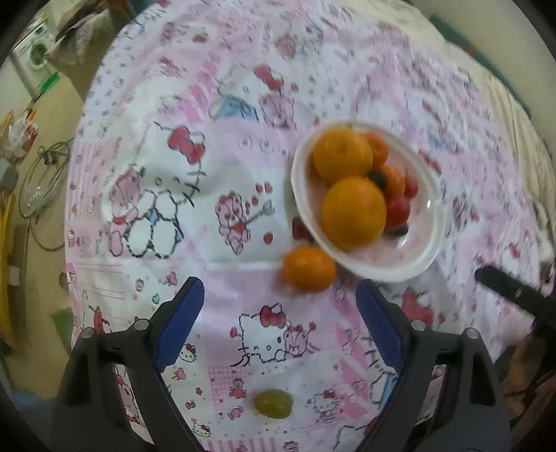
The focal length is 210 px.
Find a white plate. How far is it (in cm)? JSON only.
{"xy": [431, 209], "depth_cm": 22.2}
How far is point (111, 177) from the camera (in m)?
0.169
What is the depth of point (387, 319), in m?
0.073
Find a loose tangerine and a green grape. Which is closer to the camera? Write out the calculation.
Loose tangerine: at (308, 268), depth ≈ 16.0 cm
Green grape: at (273, 403), depth ≈ 12.6 cm
Compare the depths: 12.6 < 16.0
Closer to the camera: green grape
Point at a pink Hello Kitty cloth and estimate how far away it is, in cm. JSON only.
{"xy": [215, 174], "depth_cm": 18.4}
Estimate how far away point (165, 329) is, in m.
0.067
